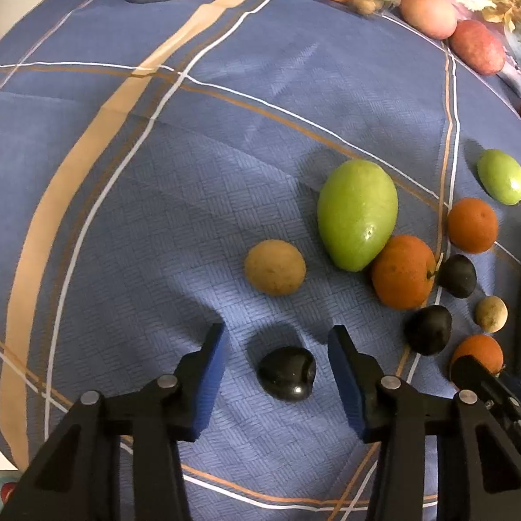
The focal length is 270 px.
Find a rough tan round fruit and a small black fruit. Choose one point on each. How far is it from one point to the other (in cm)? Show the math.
Rough tan round fruit: at (274, 266), depth ≈ 10.8 cm
Small black fruit: at (428, 327), depth ≈ 12.0 cm
Difference in the image plane ≈ 8.6 cm
Depth difference = 12.0 - 10.8 = 1.2 cm
Total distance = √(difference in the image plane² + depth difference²) = √(8.6² + 1.2²) = 8.7 cm
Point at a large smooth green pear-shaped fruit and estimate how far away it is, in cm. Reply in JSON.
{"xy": [357, 203], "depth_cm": 10.9}
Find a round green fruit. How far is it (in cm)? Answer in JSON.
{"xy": [496, 171], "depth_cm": 14.2}
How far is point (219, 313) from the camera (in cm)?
12.2
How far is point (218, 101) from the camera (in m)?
0.138
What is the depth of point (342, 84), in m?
0.154
